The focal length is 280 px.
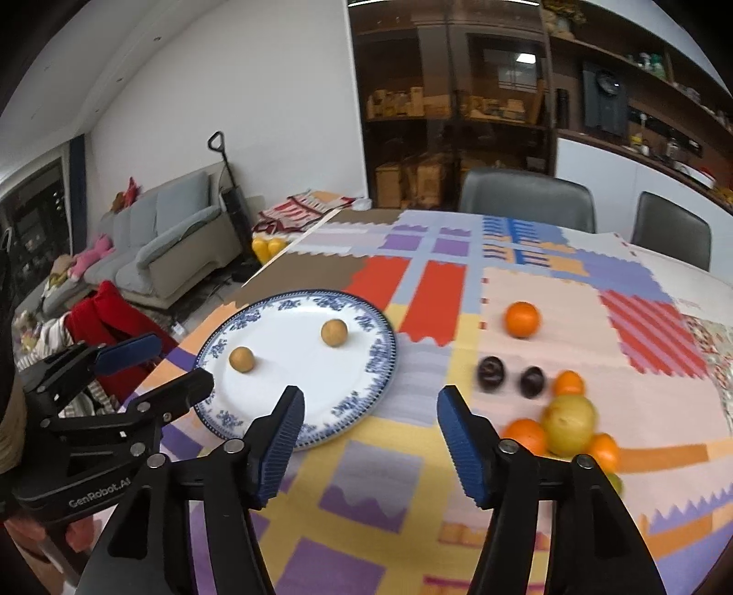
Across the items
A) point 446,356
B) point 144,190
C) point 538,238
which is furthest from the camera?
point 144,190

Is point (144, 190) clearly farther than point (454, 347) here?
Yes

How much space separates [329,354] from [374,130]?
1.212 meters

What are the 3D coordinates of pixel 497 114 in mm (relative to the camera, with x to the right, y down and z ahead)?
(561, -895, 925)

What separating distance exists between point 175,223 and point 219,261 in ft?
1.900

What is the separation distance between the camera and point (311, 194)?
153.5 centimetres

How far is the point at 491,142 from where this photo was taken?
100.3cm

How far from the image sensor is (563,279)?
1.160ft

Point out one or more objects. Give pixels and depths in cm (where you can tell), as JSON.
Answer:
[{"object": "blue-and-white plate", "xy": [367, 389], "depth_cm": 23.0}, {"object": "sofa", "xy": [170, 237], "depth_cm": 136.1}, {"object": "red garment", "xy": [96, 320]}]

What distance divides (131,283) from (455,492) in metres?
2.220

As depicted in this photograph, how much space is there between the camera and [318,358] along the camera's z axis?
273 millimetres

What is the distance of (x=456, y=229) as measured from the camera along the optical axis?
519mm

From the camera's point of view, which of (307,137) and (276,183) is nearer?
(307,137)

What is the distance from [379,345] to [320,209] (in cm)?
128.8

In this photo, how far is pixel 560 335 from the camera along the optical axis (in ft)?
0.877

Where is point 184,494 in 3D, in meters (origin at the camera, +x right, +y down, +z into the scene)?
(-0.057, 0.054, 0.059)

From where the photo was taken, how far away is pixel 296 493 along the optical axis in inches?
6.72

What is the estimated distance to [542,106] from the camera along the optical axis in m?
0.744
